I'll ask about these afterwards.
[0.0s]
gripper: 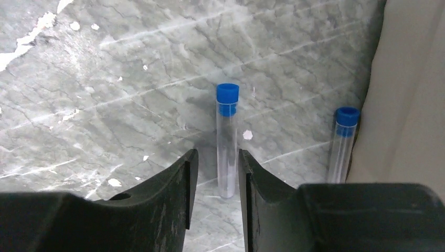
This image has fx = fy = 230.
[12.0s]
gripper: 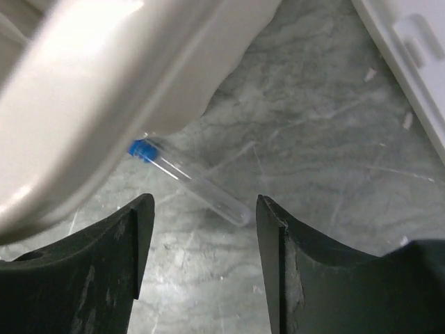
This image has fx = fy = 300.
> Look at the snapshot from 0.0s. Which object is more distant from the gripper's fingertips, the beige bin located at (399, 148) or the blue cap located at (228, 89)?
The beige bin.
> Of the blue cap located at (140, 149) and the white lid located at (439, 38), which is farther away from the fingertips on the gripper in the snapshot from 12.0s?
The white lid.
